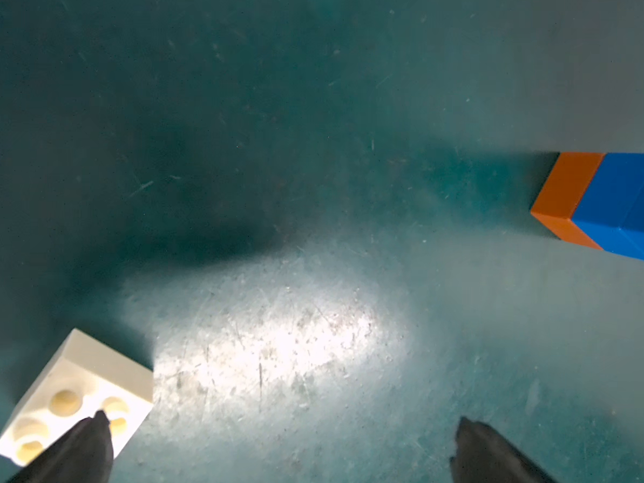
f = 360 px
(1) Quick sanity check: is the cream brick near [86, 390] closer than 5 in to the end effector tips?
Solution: yes
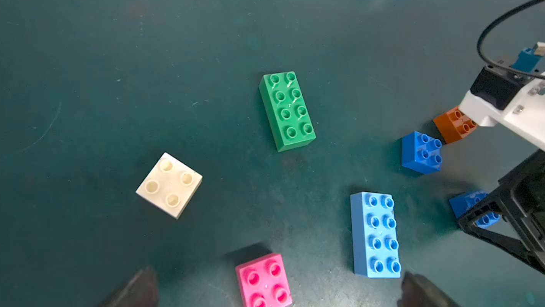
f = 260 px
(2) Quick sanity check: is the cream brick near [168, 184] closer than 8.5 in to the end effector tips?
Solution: yes
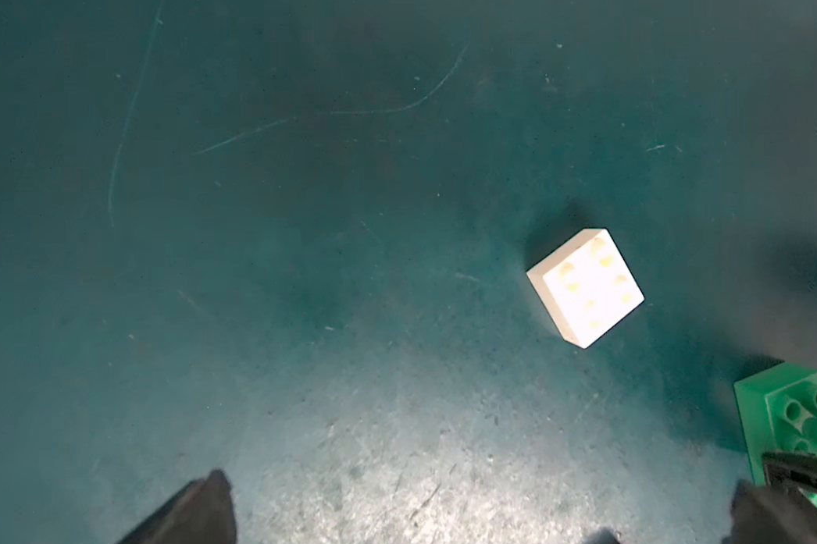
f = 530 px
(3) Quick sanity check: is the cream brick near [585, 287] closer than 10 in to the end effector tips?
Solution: yes
